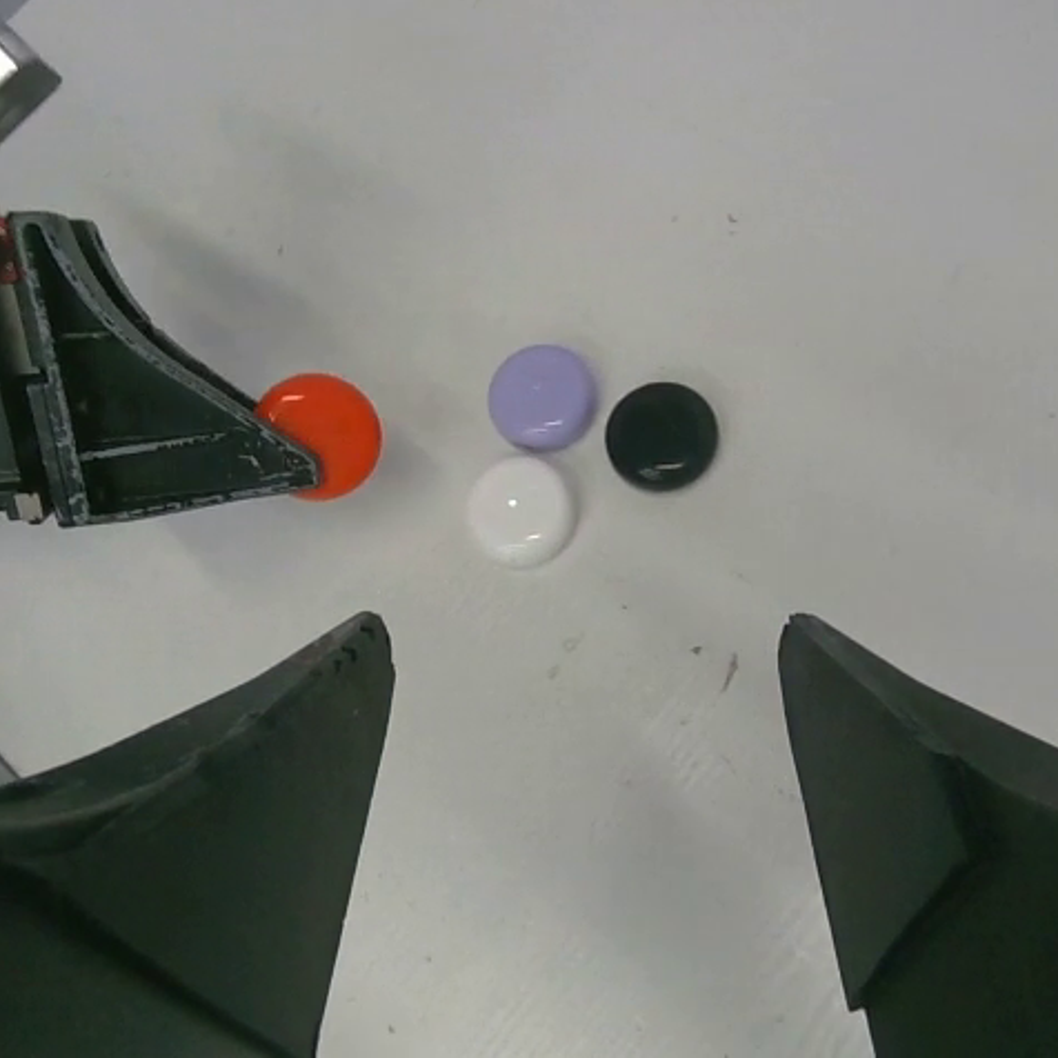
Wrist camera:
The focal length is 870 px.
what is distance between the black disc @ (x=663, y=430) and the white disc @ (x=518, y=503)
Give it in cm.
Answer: 6.9
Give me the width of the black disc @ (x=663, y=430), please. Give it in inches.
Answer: 1.8
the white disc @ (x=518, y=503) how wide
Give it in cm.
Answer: 4.5
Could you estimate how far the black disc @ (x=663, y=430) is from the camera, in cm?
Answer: 37.0
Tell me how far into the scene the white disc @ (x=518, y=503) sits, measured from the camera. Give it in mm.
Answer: 372
